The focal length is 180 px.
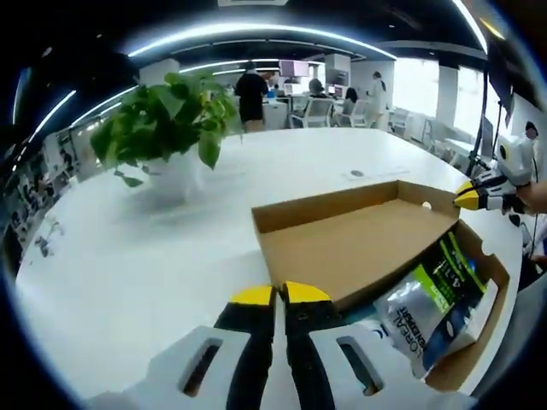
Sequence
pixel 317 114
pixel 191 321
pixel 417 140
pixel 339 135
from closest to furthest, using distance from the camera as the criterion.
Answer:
pixel 191 321 → pixel 339 135 → pixel 317 114 → pixel 417 140

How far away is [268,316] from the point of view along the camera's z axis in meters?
0.075

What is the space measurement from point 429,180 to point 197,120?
2.309ft

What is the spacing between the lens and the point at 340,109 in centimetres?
311.6

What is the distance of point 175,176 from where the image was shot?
1.140 ft

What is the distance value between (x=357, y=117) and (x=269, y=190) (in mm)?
3183

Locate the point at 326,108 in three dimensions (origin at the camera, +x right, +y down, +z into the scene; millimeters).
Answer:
(664, -1370, 2307)

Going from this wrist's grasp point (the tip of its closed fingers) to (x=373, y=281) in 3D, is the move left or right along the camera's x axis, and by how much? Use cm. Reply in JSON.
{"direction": "right", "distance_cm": 8.0}

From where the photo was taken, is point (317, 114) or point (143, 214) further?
point (317, 114)

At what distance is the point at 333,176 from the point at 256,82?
241.1cm

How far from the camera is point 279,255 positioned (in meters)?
0.185

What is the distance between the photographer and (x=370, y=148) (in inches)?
27.34

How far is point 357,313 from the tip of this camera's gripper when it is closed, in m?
0.104

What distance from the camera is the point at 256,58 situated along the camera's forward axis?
4.575m

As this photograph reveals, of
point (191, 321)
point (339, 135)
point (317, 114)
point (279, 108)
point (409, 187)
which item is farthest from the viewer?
point (279, 108)

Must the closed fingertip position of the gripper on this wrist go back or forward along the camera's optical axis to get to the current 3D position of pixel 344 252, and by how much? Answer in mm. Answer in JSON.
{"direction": "forward", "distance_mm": 49}

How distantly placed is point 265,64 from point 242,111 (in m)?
3.807

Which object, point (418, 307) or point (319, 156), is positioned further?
point (319, 156)

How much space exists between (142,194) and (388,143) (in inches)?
42.36

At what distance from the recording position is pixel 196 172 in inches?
15.30

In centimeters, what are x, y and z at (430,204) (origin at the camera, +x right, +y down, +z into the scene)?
(24.8, 0.2, 22.2)

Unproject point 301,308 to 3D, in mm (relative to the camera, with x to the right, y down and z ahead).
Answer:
(10, 52, 79)

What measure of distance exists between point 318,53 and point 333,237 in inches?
267.77

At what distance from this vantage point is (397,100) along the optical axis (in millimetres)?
3883

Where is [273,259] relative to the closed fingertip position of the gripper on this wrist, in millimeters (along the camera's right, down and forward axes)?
(-4, 7, 56)

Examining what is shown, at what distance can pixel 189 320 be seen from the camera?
0.570 feet

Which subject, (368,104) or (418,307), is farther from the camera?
(368,104)
